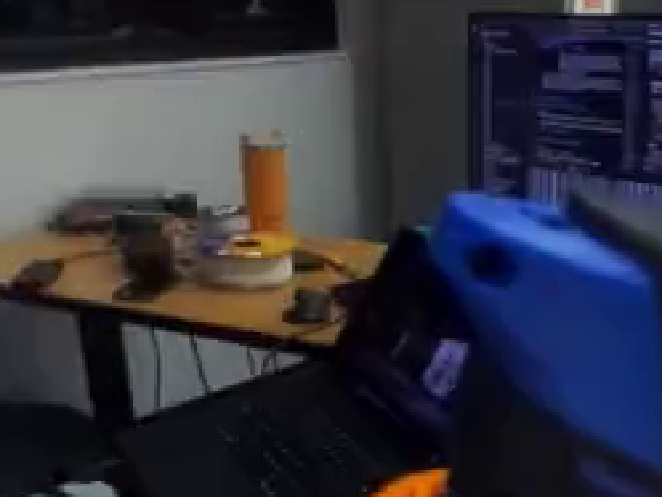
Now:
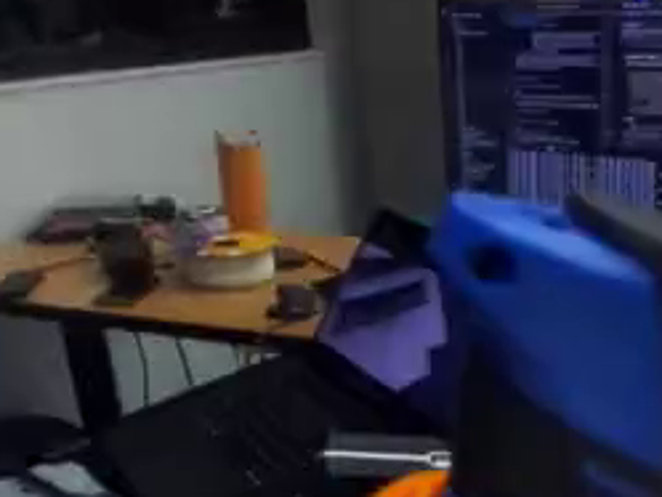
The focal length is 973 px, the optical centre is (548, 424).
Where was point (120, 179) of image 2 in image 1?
[143, 173]
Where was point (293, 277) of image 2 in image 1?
[311, 281]
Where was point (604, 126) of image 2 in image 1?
[627, 150]
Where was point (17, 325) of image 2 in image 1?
[34, 314]
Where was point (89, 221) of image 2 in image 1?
[110, 213]
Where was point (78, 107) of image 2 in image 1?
[105, 99]
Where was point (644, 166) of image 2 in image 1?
out of view
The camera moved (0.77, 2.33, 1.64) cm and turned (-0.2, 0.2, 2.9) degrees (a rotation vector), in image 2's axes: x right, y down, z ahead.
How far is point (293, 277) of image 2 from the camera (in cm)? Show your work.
Match in image 1: (311, 281)
Lens distortion: small
Corrected for the turn = (311, 281) rotated by (0.2, -0.2, -2.9) degrees = (300, 290)
Shift in y = 290 − 277 = 13 px
Pixels from centre = 290 − 424 = -134 px
Depth = (focal length × move down − pixels from centre × move ahead) ÷ shift = (973 × 2.33 − (-134) × 1.64) ÷ 13 = (2267.09 − (-219.76)) ÷ 13 = 2486.85 ÷ 13 = 191.3 cm
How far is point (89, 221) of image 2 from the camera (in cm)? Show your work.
Match in image 1: (110, 213)
Lens distortion: small
Corrected for the turn = (110, 213) rotated by (0.2, -0.2, -2.9) degrees = (95, 232)
Shift in y = 232 − 221 = 11 px
Pixels from centre = 232 − 424 = -192 px
Depth = (focal length × move down − pixels from centre × move ahead) ÷ shift = (973 × 2.33 − (-192) × 1.64) ÷ 11 = (2267.09 − (-314.88)) ÷ 11 = 2581.97 ÷ 11 = 234.7 cm
